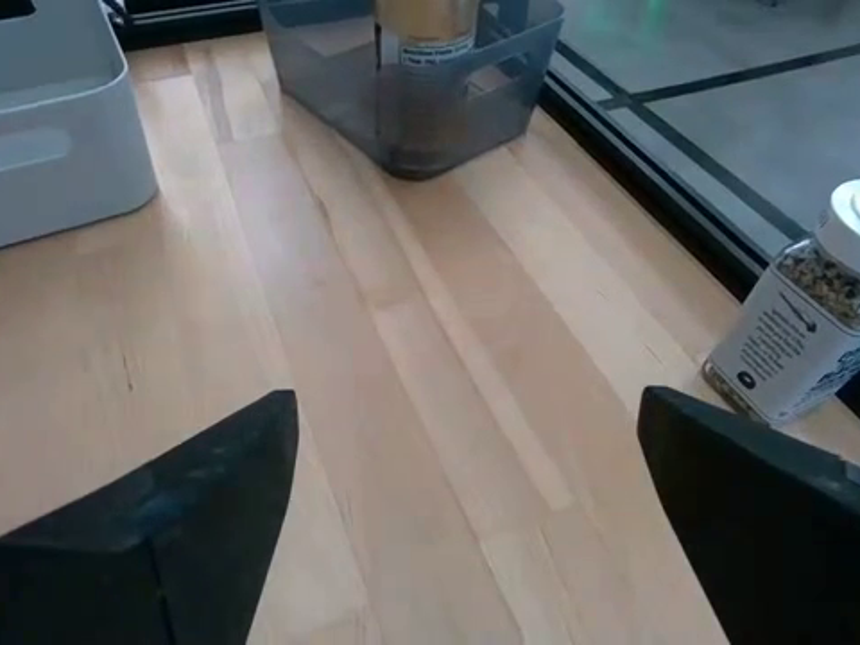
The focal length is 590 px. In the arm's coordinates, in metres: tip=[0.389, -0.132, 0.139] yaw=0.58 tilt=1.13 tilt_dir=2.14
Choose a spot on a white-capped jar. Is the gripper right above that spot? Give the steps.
White-capped jar: pixel (841, 294)
Spot straight below the gripper: (433, 644)
Error right in the image ≈ 0.148 m
Error up in the image ≈ 0.093 m
Image right, in the arm's axes = (cos(yaw), sin(yaw)) = (cos(0.58), sin(0.58)) = (0.836, 0.548)
Image up, in the arm's axes = (-sin(yaw), cos(yaw)) = (-0.548, 0.836)
Move = error right * image right + error up * image up = 0.148 * (0.836, 0.548) + 0.093 * (-0.548, 0.836) = (0.073, 0.159) m
Target = tip + move = (0.389, -0.132) + (0.073, 0.159) = (0.462, 0.027) m
Distance to move = sqrt(0.073^2 + 0.159^2) = 0.175 m
Lined up (within 0.02 m)? 0.175 >= 0.02, so no
